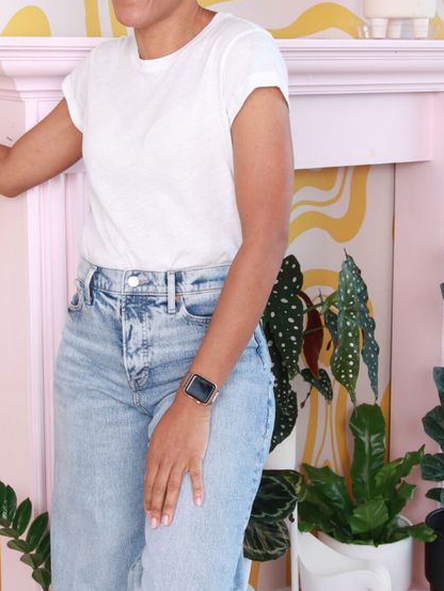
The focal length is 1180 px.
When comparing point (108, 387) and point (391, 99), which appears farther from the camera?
point (391, 99)

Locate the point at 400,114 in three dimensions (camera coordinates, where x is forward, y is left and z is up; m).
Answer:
(2.44, -0.37, 0.38)

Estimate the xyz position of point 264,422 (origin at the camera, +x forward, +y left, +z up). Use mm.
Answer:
(1697, -60, -180)

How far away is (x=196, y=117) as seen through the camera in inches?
64.5

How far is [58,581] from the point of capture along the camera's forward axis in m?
1.81

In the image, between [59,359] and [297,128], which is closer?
[59,359]

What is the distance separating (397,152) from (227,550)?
1.11 meters

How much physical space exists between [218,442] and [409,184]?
1.14 metres

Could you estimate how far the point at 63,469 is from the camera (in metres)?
1.78

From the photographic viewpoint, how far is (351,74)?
89.3 inches

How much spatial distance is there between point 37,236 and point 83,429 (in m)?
0.42

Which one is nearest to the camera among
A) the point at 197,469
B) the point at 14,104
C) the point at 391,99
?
the point at 197,469

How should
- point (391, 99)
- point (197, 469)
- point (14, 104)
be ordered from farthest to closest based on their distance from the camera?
point (391, 99) → point (14, 104) → point (197, 469)

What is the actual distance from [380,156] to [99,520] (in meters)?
1.05

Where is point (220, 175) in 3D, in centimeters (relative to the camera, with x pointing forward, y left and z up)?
(166, 0, 17)

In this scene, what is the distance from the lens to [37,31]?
2136mm

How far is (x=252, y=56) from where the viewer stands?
163 cm

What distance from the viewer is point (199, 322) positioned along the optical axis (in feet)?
5.47

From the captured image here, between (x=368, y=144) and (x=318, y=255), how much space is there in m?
0.31

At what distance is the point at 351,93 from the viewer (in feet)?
7.61

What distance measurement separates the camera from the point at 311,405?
264cm

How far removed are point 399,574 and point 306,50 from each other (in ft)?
3.65
